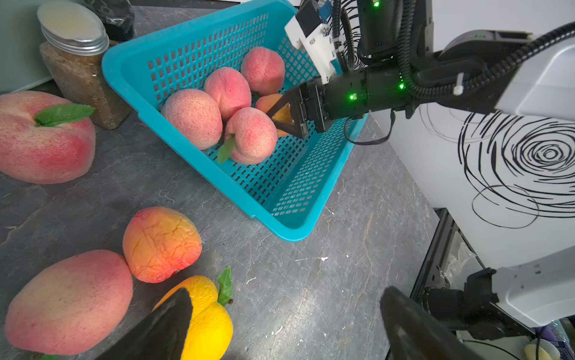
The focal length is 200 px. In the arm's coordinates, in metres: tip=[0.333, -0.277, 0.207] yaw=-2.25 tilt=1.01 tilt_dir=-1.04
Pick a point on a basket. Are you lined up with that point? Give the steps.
Basket: at (192, 25)
Where the gripper would land if it went straight down: (218, 290)
Gap right in the picture ≈ -0.081 m
Gap up in the picture ≈ 0.274 m
Picture right, in the arm's axes = (cos(yaw), sin(yaw)) = (cos(-2.25), sin(-2.25)) = (-0.628, -0.778)
Picture up, in the arm's axes = (-sin(yaw), cos(yaw)) = (0.778, -0.628)
Move = gap right * picture right + gap up * picture up = -0.081 * (-0.628, -0.778) + 0.274 * (0.778, -0.628) = (0.264, -0.109) m
Target = tip + move = (0.333, -0.277) + (0.264, -0.109) = (0.597, -0.386) m
Distance to move = sqrt(0.264^2 + (-0.109)^2) = 0.286 m
Lined up (within 0.02 m)? 0.286 >= 0.02, so no
